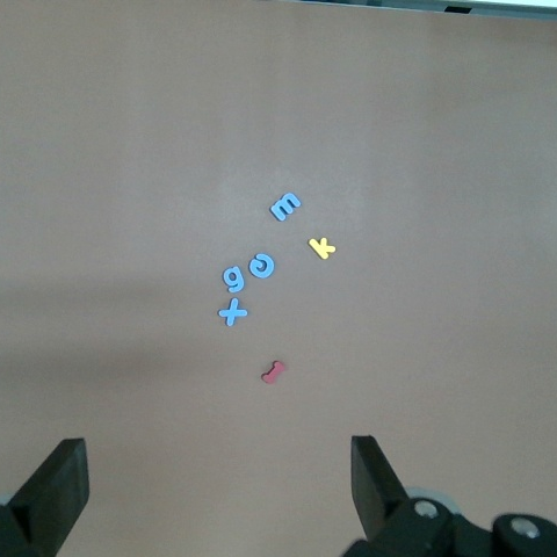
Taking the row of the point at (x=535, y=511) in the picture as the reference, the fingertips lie above it.
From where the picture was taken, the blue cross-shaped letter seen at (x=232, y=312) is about 24 inches away.
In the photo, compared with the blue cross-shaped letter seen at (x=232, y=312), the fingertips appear lower.
